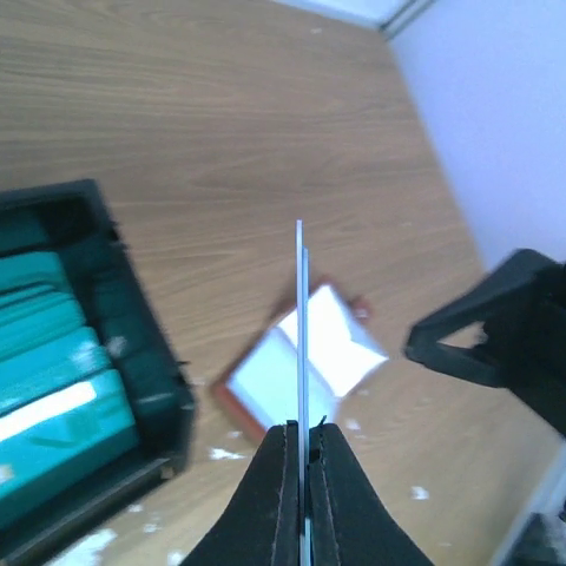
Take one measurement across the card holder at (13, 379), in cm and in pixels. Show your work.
True span ≈ 2.6 cm
Edge pixels: (5, 360), (23, 403)
Apparent span = √((23 - 5)² + (403 - 360)²) = 47 px
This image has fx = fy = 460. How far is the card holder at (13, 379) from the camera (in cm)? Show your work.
Depth = focal length × true span / apparent span = 460 × 2.6 / 47 = 25.4 cm
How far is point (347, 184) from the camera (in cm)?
54.3
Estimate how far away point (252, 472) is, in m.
0.072
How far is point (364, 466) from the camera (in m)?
0.429
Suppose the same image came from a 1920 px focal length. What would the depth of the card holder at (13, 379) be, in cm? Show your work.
Depth = focal length × true span / apparent span = 1920 × 2.6 / 47 = 106.2 cm
